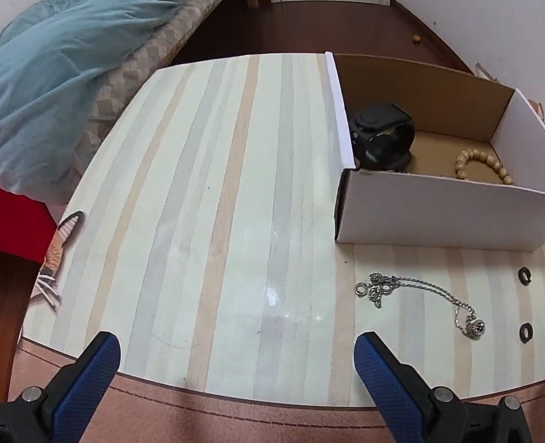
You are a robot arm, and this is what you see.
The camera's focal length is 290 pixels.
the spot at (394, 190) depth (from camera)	12.9 cm
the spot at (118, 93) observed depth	38.7 cm
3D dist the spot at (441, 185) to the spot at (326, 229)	8.6 cm
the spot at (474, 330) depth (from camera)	14.1 cm
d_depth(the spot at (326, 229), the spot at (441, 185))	7.0 cm
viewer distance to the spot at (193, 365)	14.9 cm
